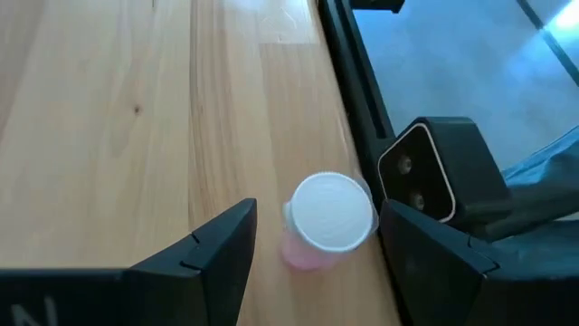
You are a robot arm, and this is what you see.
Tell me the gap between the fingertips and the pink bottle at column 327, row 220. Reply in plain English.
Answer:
The pink bottle at column 327, row 220 is located 1.6 centimeters from the end effector's fingertips.
